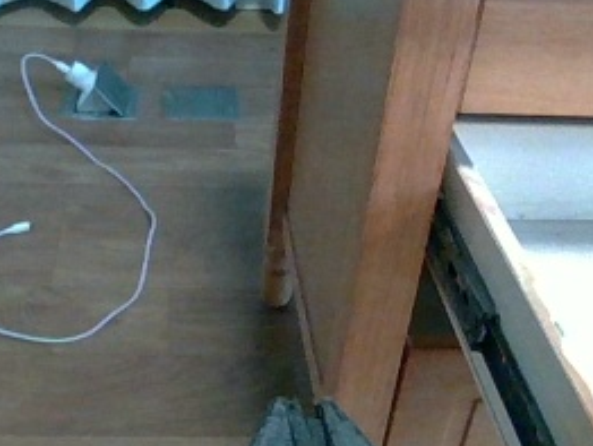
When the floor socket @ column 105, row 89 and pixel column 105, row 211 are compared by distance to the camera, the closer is pixel column 105, row 211.
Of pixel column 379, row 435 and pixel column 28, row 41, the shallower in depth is pixel column 379, row 435.
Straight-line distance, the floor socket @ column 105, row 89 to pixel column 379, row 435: 39.0 inches.
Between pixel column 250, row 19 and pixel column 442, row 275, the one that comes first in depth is pixel column 442, row 275.
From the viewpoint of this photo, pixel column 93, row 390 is 34.6 inches away.
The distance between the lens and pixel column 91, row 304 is 39.2 inches.
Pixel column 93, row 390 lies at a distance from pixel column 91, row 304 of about 5.5 inches.
